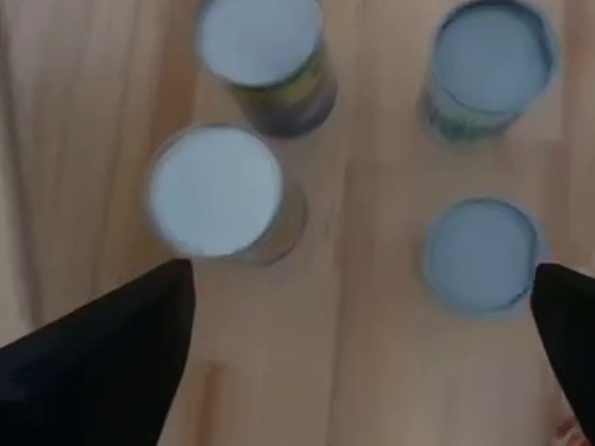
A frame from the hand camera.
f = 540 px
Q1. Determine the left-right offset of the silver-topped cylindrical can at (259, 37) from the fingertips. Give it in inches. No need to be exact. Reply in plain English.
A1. 2 inches to the left to line up with the silver-topped cylindrical can at (259, 37).

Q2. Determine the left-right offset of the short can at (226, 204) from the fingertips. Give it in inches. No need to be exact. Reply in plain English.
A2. Probably 2 inches to the left.

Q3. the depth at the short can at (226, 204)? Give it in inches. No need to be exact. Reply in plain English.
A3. I'd estimate 10 inches.

